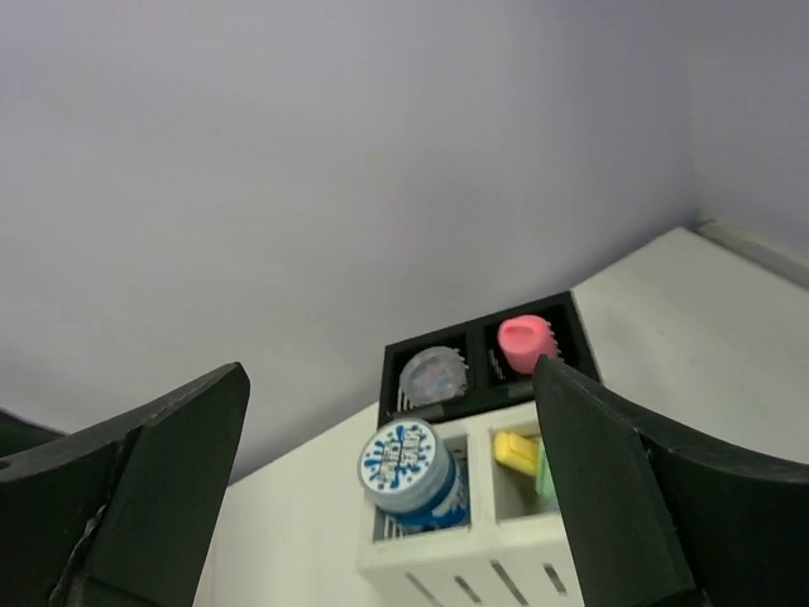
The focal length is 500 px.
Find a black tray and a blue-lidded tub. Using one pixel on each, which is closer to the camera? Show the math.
Black tray: at (496, 386), depth ≈ 39.5 cm
Blue-lidded tub: at (411, 474), depth ≈ 32.6 cm
Compare the depths: 32.6 < 39.5
Closer: blue-lidded tub
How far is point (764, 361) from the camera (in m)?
0.448
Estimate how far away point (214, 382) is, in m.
0.125
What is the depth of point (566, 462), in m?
0.120
